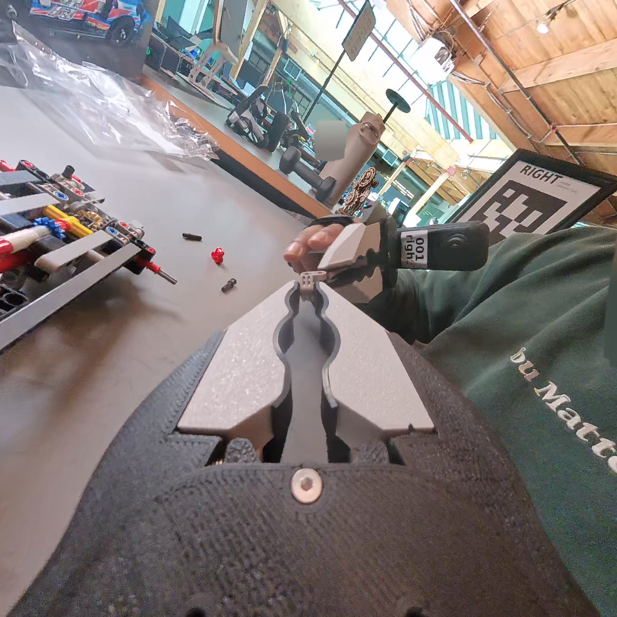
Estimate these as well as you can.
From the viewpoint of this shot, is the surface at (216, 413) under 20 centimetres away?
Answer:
yes
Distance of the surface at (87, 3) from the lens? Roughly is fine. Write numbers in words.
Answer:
thirty-eight centimetres
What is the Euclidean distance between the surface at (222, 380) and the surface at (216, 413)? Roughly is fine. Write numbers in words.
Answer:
one centimetre
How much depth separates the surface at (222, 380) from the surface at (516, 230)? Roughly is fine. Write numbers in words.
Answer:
fifty-three centimetres
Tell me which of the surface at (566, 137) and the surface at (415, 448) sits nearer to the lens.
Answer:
the surface at (415, 448)
